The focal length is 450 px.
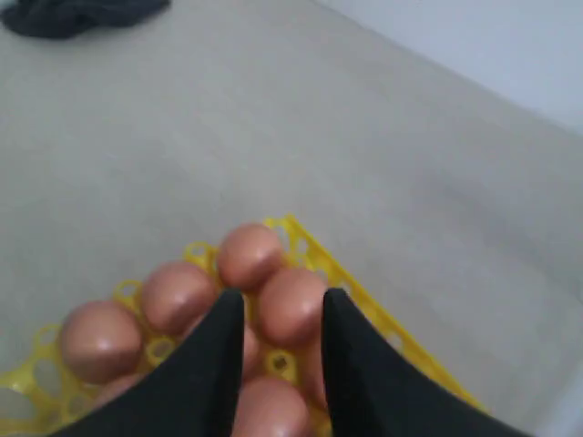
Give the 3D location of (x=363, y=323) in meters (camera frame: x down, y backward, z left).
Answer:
(0.026, -0.096, -0.016)

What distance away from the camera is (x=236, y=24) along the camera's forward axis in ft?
2.103

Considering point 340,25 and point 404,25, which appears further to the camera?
point 340,25

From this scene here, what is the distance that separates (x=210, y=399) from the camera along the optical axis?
0.231ft

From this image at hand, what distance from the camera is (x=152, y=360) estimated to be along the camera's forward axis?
0.824 ft

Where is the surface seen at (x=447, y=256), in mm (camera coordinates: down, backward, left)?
(46, -367, -128)

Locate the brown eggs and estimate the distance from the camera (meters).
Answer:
(248, 255), 0.272 meters

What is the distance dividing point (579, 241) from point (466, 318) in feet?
0.456

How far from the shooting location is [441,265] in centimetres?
36.0

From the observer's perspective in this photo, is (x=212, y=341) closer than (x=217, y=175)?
Yes

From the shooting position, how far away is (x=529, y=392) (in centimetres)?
29.0

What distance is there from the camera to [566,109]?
45.7 centimetres

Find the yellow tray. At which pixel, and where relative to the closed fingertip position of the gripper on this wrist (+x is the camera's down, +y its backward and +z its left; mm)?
(293, 226), offset (-10, -248, -4)

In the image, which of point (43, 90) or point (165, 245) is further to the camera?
point (43, 90)

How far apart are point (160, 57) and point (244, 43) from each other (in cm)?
11.3

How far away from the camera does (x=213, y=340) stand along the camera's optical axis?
0.089 m

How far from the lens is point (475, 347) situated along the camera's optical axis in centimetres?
31.2

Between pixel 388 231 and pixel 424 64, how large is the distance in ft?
0.955

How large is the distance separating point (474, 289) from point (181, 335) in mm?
221
